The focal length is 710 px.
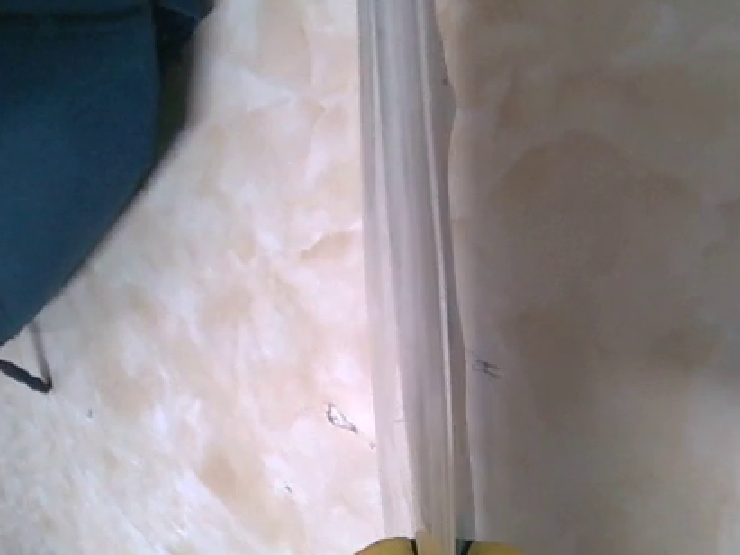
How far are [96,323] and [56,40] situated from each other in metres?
0.148

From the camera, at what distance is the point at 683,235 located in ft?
0.365

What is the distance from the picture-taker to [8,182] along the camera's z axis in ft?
0.661

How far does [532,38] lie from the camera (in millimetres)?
126

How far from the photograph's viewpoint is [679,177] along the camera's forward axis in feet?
0.362

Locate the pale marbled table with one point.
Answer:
[728, 148]

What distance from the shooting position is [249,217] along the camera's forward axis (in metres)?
0.202

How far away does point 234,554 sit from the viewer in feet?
0.829

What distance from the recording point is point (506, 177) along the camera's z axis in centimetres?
13.5

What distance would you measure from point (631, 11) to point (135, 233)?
0.622 feet

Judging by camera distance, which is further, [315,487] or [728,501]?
[315,487]

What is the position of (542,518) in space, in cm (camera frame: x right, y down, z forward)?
(3.7, 5.1, 14.5)

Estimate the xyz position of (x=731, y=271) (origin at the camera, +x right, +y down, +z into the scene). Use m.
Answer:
(0.057, -0.001, 0.106)

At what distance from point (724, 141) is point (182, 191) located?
16.4 cm

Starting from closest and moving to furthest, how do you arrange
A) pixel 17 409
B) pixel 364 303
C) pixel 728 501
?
pixel 728 501 < pixel 364 303 < pixel 17 409

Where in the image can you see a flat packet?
(409, 238)

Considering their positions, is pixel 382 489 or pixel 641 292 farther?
pixel 382 489

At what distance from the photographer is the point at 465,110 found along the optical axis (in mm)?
140

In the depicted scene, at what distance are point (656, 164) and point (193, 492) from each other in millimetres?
214
